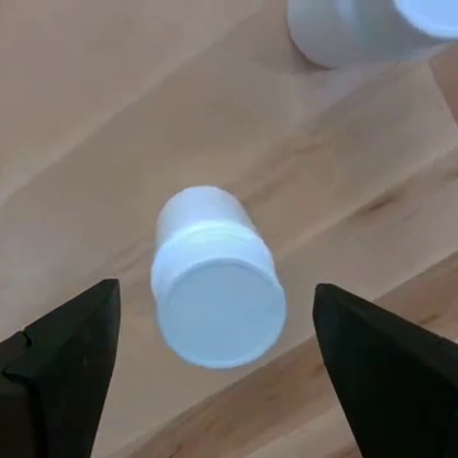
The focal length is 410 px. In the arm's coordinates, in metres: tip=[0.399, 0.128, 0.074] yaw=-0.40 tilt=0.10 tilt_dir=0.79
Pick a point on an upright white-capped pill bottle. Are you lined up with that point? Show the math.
Upright white-capped pill bottle: at (215, 286)
Where the gripper would land: (223, 303)
Offset right in the picture: about -0.002 m
Offset up in the picture: about 0.005 m
Picture right, in the arm's axes = (cos(yaw), sin(yaw)) = (cos(-0.40), sin(-0.40)) = (0.921, -0.389)
Picture up, in the arm's axes = (-sin(yaw), cos(yaw)) = (0.389, 0.921)
Move = offset right * picture right + offset up * picture up = -0.002 * (0.921, -0.389) + 0.005 * (0.389, 0.921) = (0.000, 0.005) m
Goal = tip + move = (0.399, 0.128) + (0.000, 0.005) = (0.399, 0.133) m
Distance to move = sqrt(0.000^2 + 0.005^2) = 0.005 m
Lined up (within 0.02 m)? 0.005 < 0.02, so yes
